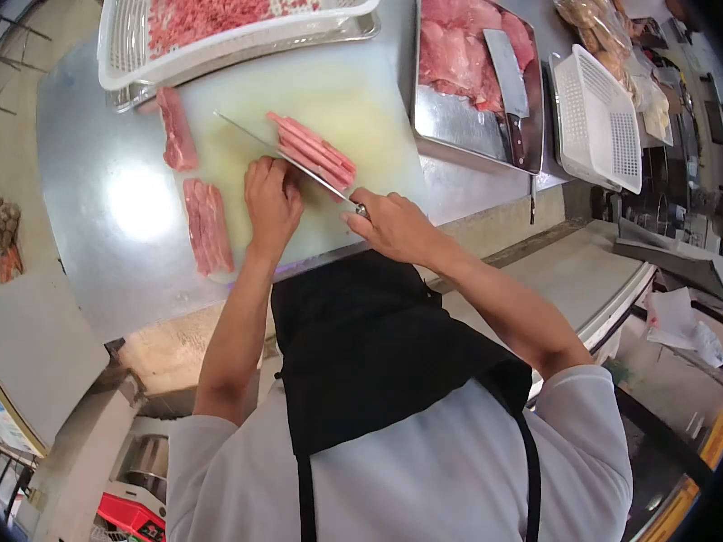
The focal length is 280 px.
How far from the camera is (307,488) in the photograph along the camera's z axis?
146 millimetres

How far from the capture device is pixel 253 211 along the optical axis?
1.143 feet

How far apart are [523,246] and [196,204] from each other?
1.714 metres

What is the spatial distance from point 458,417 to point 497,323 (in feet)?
0.523

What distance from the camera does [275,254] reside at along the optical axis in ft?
1.207

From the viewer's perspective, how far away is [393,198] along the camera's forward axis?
340 millimetres

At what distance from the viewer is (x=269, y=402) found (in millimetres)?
250

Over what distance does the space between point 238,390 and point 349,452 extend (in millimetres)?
227

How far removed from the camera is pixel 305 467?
0.528 ft

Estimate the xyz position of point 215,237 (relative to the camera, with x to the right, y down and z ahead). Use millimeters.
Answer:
(-212, -48, 363)

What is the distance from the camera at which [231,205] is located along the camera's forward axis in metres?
0.384

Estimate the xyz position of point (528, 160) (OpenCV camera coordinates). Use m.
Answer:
(0.358, -0.228, 0.478)

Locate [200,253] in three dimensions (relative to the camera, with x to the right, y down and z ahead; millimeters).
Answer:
(-236, -24, 358)

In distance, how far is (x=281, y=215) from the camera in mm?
354

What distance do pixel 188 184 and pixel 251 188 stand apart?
0.327ft

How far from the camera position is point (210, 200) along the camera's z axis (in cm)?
34.9

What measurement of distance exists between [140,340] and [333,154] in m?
1.601
